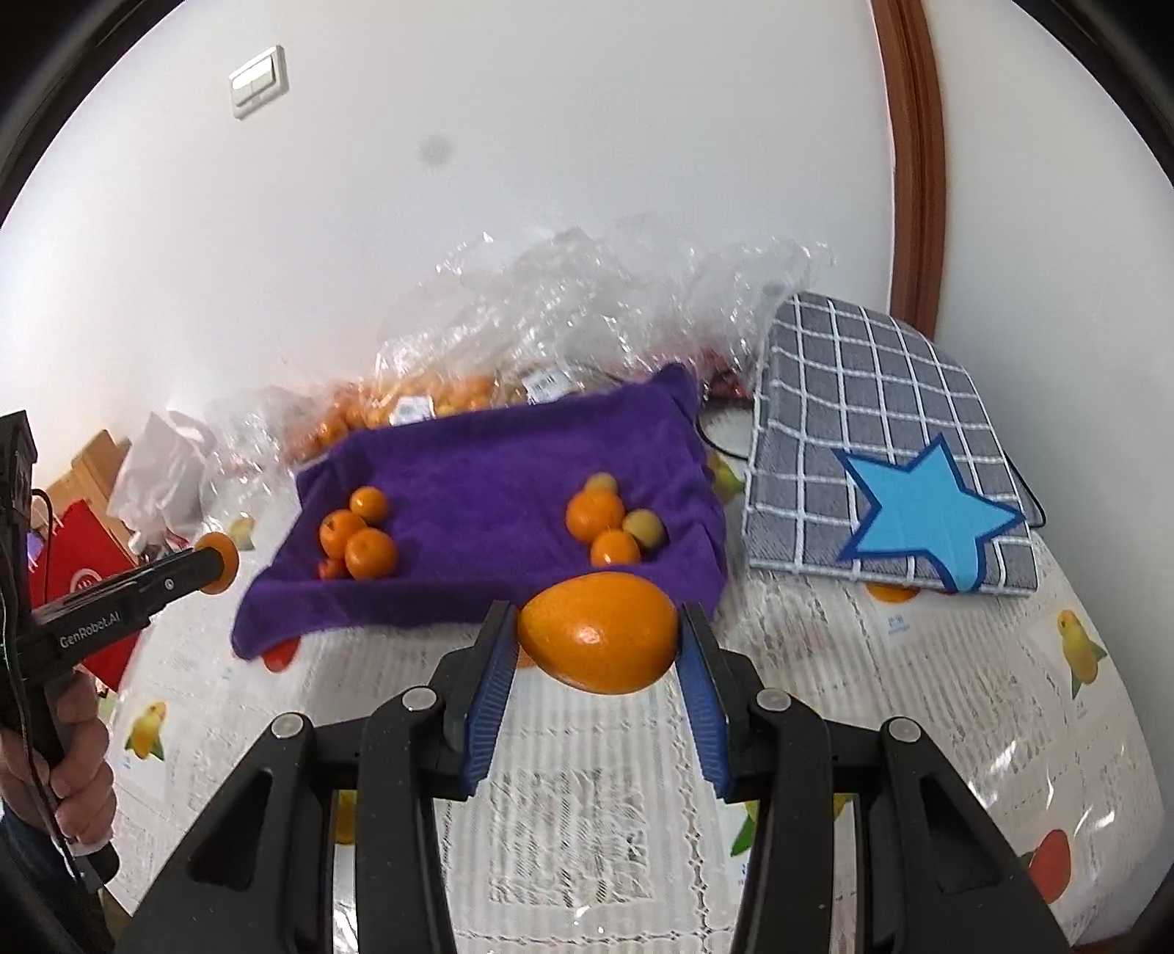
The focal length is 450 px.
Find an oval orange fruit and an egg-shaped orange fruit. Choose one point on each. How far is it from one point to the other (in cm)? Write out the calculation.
Oval orange fruit: at (613, 548), depth ≈ 27.6 cm
Egg-shaped orange fruit: at (596, 630), depth ≈ 10.4 cm
Difference across the image ≈ 1.1 cm
Depth difference = 27.6 - 10.4 = 17.2 cm
Straight-line distance = √(difference across the image² + depth difference²) = √(1.1² + 17.2²) = 17.2 cm
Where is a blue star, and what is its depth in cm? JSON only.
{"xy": [923, 511], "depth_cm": 26.3}
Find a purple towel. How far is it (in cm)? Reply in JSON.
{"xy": [478, 488], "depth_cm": 38.2}
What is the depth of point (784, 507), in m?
0.290
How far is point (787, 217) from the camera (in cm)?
44.3
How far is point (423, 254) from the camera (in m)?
0.461
